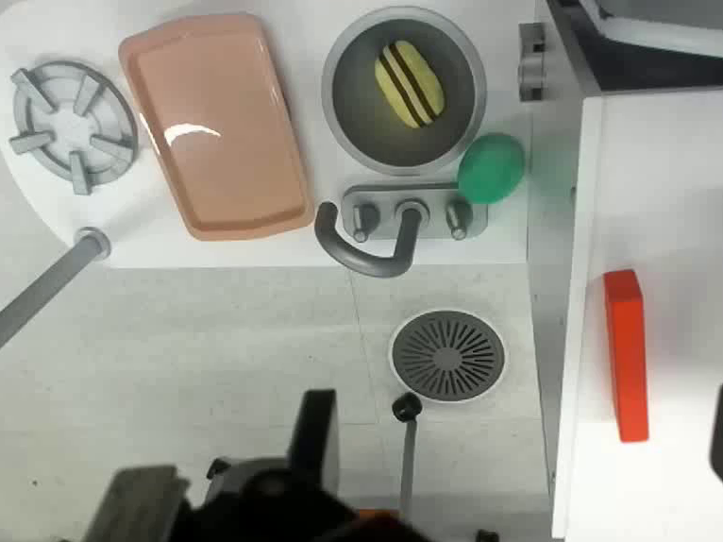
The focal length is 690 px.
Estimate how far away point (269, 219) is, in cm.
76.5
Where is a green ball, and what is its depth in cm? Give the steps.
Pixel: (495, 159)
Edge pixels: (491, 134), (491, 202)
Size in the image = 202 − 134 = 68 px
Physical size ≈ 6.6 cm
Distance = focal length × physical size ÷ size in the image = 690 × 6.6 ÷ 68 = 67.0 cm
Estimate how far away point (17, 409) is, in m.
1.723
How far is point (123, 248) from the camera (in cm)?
83.6
